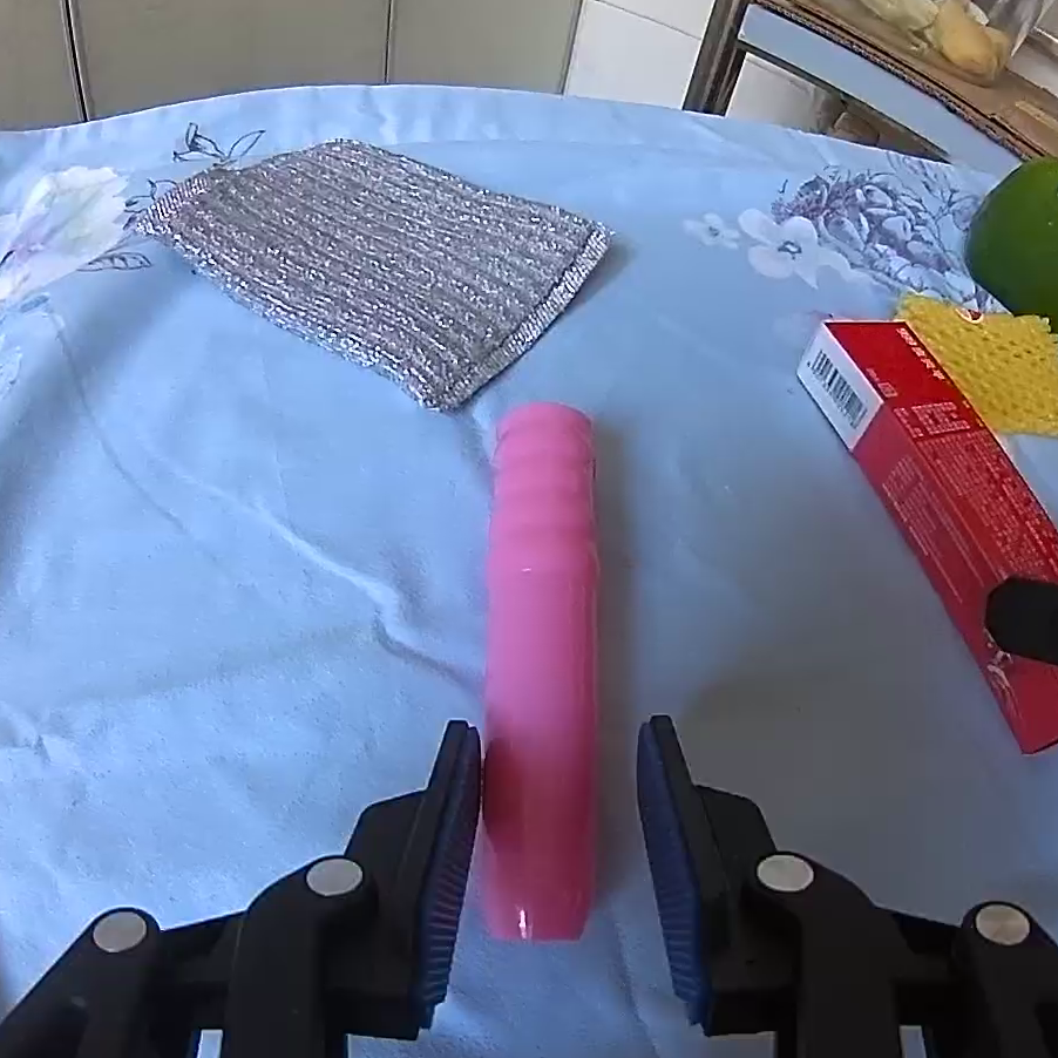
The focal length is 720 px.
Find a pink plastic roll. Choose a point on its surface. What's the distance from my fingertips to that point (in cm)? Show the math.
Where the fingertips would meet: at (560, 747), depth ≈ 13.1 cm
Pink plastic roll: at (540, 565), depth ≈ 14.3 cm
Forward = object depth - fingertip depth = 14.3 - 13.1 = 1.2 cm
Right of the fingertips ≈ -0.4 cm
Down from the fingertips ≈ -3.3 cm
Straight-line distance = √(forward² + right² + down²) = √(1.2² + (-0.4)² + (-3.3)²) = 3.5 cm
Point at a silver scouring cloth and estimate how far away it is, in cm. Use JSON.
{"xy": [422, 275], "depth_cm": 19.7}
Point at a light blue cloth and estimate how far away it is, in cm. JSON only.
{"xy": [174, 603], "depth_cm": 14.3}
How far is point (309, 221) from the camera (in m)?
0.200
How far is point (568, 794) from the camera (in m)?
0.121
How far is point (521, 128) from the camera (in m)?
0.253
